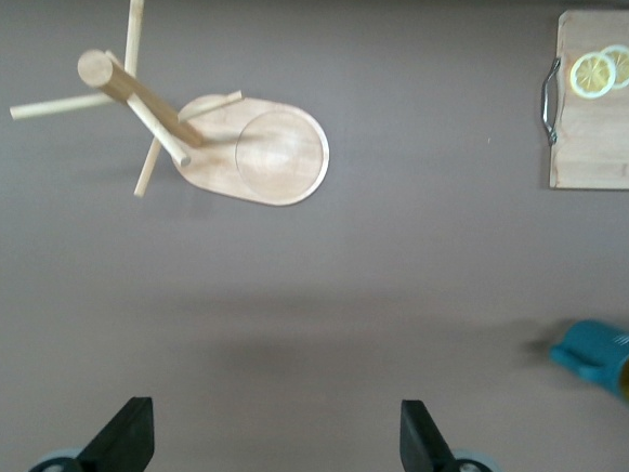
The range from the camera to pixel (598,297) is 61.4 cm.
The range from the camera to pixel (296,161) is 57.6 cm.
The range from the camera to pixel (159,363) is 59.3 cm.
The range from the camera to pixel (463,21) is 58.1 cm.
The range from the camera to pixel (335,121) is 58.2 cm.
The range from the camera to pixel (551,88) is 58.7 cm.
